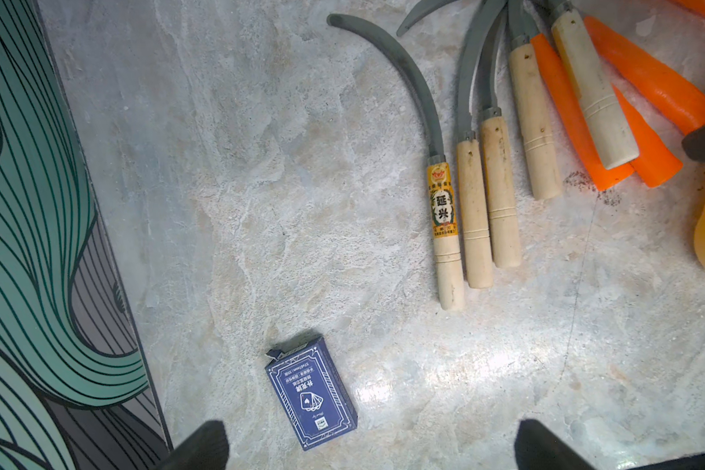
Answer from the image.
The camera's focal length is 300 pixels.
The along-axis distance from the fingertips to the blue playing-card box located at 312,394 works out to 5.7 inches.
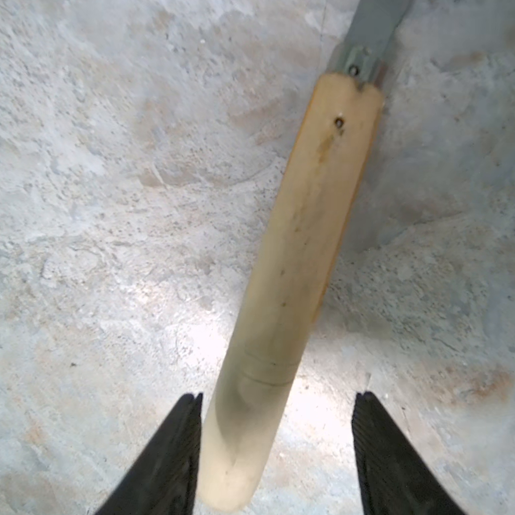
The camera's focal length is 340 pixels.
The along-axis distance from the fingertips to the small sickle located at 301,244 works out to 0.7 inches.
